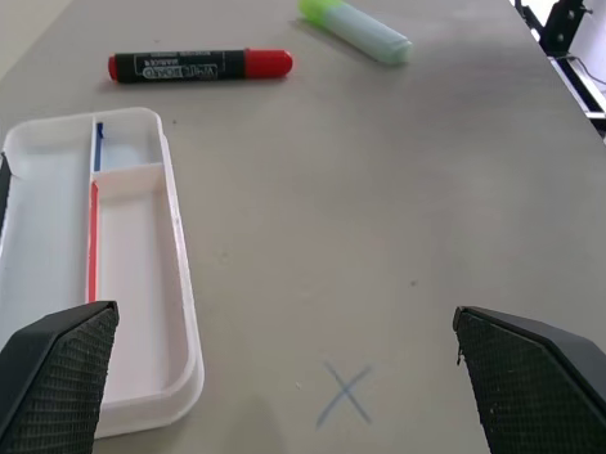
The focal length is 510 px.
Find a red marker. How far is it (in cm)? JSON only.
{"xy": [218, 63], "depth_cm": 34.8}
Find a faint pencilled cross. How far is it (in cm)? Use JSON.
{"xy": [346, 387], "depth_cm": 20.3}
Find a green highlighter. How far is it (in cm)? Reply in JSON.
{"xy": [326, 10], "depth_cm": 39.0}
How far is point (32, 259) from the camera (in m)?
0.251
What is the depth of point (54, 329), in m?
0.078
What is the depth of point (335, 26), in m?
0.387
